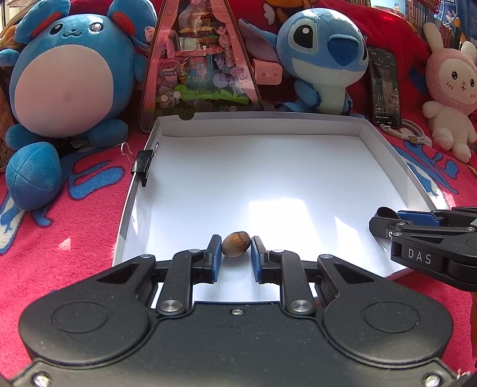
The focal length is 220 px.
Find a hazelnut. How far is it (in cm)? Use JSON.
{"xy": [236, 248], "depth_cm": 15.7}
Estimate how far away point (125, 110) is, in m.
0.282
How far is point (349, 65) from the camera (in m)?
0.238
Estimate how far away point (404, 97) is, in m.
0.354
